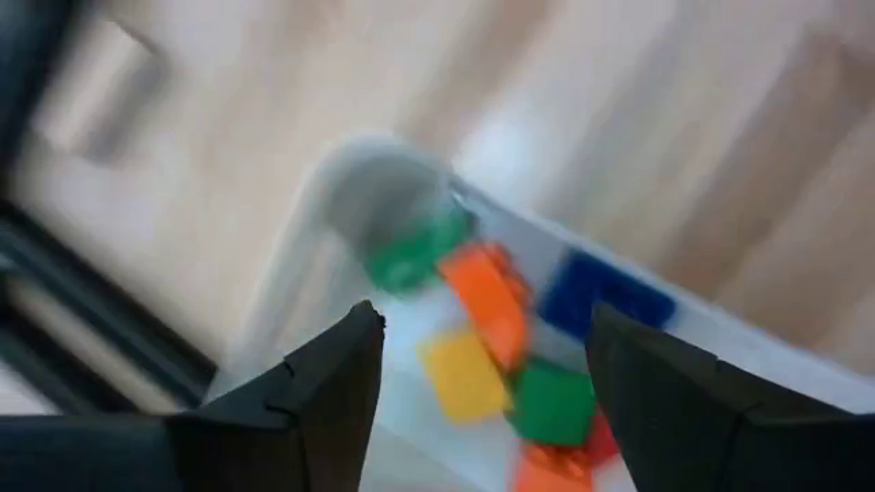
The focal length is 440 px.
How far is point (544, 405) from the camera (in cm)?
18.2
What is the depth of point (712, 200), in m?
0.187
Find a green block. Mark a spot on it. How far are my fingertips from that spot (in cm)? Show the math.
Where the fingertips would meet: pixel (482, 327), depth ~ 11.0 cm
Green block: pixel (554, 395), depth ~ 18.1 cm
Ahead = object depth - fingertip depth = 18.1 - 11.0 = 7.1 cm
Right of the fingertips ~ 3.6 cm
Down from the fingertips ~ 4.0 cm
Straight-line distance = sqrt(ahead**2 + right**2 + down**2) = sqrt(7.1**2 + 3.6**2 + 4.0**2) = 8.9 cm
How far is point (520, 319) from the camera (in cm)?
17.6
